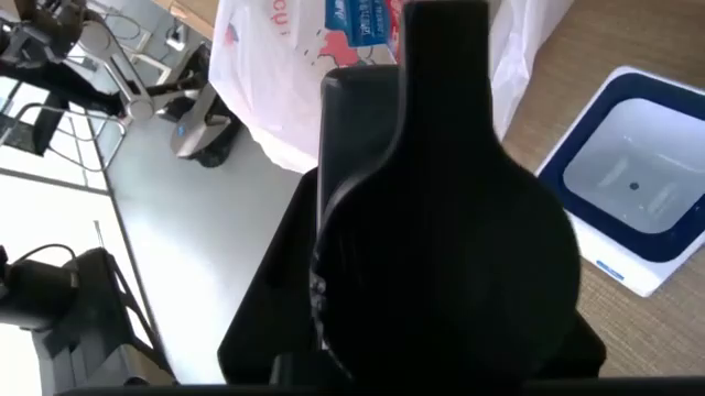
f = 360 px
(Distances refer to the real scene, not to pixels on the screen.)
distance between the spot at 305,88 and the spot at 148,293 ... 2.0 metres
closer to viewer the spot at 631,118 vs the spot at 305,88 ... The spot at 631,118
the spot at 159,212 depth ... 2.2 metres
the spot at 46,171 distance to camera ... 2.4 metres
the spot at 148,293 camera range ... 2.0 metres
